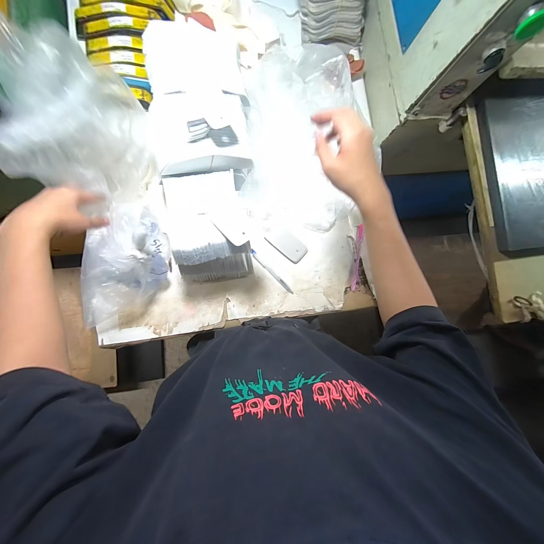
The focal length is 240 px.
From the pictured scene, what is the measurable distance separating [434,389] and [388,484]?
133 millimetres

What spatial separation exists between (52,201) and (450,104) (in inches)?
29.85

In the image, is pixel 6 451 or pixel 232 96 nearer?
pixel 6 451

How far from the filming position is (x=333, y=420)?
23.0 cm

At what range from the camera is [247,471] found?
19.5 cm

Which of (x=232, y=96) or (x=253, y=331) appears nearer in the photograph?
(x=253, y=331)

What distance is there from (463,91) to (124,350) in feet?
5.311

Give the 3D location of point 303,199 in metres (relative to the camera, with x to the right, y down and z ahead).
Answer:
(0.078, -0.176, 0.585)

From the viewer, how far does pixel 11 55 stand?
38.5 cm

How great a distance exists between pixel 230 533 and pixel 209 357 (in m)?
0.243

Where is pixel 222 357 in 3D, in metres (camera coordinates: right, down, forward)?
(-0.078, 0.134, 0.375)

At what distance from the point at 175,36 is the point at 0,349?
58.8 cm

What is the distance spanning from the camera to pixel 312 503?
0.171 meters

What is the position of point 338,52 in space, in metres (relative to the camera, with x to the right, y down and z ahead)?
(0.145, -0.477, 0.522)

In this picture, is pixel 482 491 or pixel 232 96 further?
pixel 232 96

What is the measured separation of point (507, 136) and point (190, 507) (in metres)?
0.782

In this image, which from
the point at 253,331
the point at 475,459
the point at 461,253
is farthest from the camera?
the point at 461,253

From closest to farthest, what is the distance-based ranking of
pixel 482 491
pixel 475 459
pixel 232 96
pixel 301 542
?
pixel 301 542, pixel 482 491, pixel 475 459, pixel 232 96

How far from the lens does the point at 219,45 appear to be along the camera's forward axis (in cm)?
49.1

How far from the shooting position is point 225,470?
199mm

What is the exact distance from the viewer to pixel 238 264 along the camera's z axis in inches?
19.14

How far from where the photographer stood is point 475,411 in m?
0.240

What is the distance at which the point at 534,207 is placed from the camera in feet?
1.647
